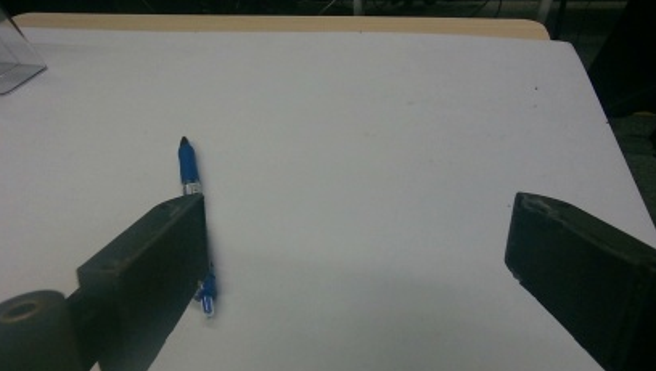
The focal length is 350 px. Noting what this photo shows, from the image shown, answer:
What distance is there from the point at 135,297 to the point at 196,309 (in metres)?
0.13

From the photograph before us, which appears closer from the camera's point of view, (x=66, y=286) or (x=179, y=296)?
(x=179, y=296)

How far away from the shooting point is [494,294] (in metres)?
0.17

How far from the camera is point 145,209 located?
0.23m

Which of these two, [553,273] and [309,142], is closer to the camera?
[553,273]

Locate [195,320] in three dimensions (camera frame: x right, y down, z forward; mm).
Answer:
(-67, 68, 175)

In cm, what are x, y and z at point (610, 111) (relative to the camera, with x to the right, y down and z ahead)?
(84.9, -22.3, 105.4)

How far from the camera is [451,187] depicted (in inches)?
8.64

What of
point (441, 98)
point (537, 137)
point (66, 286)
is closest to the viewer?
point (66, 286)

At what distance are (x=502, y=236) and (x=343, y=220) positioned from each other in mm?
89

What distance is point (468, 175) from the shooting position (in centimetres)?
22.4

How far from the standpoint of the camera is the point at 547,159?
228 mm

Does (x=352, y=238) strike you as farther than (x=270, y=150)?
No

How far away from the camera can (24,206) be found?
240 mm

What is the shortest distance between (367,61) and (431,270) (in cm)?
21.6

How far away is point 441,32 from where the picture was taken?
38.3 cm

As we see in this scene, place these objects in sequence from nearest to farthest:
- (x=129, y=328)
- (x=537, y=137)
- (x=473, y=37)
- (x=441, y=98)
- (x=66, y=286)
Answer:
(x=129, y=328) < (x=66, y=286) < (x=537, y=137) < (x=441, y=98) < (x=473, y=37)

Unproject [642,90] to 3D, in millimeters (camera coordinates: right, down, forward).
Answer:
(862, -260, 964)

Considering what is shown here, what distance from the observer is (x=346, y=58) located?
33.4 centimetres

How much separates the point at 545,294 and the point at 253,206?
173 millimetres

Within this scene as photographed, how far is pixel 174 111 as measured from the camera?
0.991 feet

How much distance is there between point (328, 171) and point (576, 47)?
1.61 metres

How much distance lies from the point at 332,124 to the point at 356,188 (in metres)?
0.07
